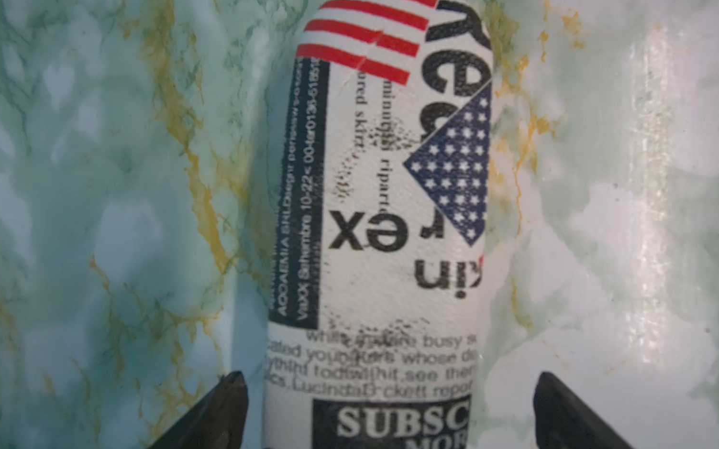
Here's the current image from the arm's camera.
Guess how far the spot at pixel (20, 147) is from the lens. Answer in meters.
0.150

Give the depth of the spot at pixel (92, 69) relative to the camera. Answer in meters.
0.143

Who is nearer to the camera, the spot at pixel (392, 413) or the spot at pixel (624, 360)?
spot at pixel (392, 413)

Which object has the greater depth, the spot at pixel (718, 168) or the spot at pixel (43, 357)?
spot at pixel (43, 357)

Can you tell how far the spot at pixel (495, 374) is from the camera? Answer in meters.
0.121

Estimate the real-world distance between the spot at pixel (92, 69) and the spot at pixel (20, 147). Answer in meters.
0.046

